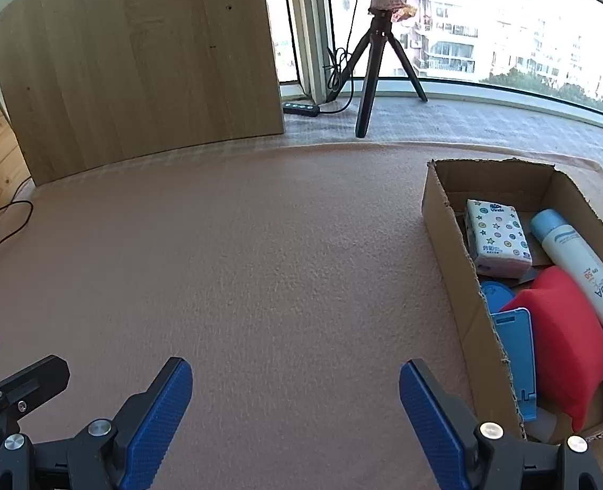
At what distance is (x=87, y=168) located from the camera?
1.679 ft

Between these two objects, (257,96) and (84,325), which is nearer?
(84,325)

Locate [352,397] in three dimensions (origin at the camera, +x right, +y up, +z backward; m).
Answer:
(0.037, -0.107, -0.212)

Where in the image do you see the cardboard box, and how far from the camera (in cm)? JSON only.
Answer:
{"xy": [453, 273], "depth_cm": 24.0}

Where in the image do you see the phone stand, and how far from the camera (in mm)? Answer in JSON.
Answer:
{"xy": [518, 358], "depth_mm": 171}

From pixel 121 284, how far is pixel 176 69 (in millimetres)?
322

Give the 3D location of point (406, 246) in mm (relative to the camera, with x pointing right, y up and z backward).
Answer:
(100, 0, -301)

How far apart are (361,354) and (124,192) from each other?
1.327 feet

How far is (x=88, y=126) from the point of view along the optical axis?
46.2 cm

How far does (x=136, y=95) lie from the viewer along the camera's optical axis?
435mm

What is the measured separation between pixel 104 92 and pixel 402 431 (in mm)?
600

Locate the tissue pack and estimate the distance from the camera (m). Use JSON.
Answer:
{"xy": [498, 239], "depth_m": 0.246}

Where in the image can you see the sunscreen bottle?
(581, 276)

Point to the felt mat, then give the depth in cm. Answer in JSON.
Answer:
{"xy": [271, 278], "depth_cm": 29.3}

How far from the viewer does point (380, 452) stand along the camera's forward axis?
182 mm

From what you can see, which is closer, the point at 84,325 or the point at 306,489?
the point at 306,489

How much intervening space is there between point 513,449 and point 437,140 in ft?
1.48

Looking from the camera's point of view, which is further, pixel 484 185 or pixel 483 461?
pixel 484 185

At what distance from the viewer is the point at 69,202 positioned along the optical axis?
17.77 inches

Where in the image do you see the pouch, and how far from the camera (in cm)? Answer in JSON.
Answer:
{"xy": [563, 336], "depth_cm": 15.7}

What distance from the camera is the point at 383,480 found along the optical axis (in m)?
0.17

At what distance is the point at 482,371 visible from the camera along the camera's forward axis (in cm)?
18.1

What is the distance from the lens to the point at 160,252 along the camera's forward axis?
335 mm
